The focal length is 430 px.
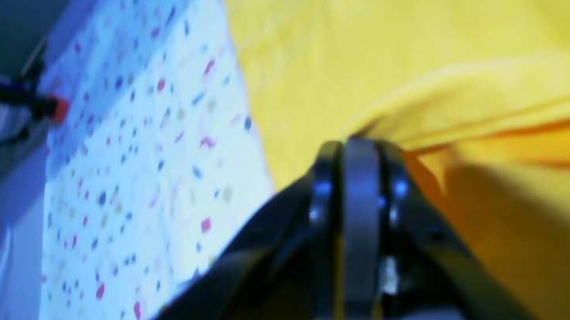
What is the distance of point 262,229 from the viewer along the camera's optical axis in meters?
0.09

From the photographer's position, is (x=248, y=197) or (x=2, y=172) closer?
(x=248, y=197)

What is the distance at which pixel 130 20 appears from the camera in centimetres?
43.8

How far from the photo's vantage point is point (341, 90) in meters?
0.21

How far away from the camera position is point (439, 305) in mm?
72

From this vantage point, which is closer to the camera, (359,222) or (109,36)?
(359,222)

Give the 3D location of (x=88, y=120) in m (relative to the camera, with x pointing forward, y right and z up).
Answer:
(0.458, -0.188, 0.036)

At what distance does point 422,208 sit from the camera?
9.0 centimetres

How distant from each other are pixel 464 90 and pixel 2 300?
21.90 inches

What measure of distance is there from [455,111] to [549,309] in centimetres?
6.8

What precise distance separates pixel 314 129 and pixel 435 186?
0.283 feet

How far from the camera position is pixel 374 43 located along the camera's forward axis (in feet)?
0.67

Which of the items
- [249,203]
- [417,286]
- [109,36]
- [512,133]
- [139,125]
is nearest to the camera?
[417,286]

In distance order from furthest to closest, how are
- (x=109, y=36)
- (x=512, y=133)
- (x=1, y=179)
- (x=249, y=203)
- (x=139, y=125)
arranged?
(x=1, y=179)
(x=109, y=36)
(x=139, y=125)
(x=249, y=203)
(x=512, y=133)

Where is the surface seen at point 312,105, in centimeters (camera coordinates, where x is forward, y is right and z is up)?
(22.3, 1.5, 2.8)

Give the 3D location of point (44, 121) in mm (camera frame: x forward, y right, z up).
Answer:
(564, -280, 43)

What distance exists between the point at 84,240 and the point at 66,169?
11.0 centimetres

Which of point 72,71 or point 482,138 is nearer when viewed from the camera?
point 482,138

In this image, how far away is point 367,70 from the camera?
0.20m

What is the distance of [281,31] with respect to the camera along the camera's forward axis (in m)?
0.26

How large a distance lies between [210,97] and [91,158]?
0.18m

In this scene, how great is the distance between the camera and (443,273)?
71 millimetres

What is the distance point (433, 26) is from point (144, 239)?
24.1cm
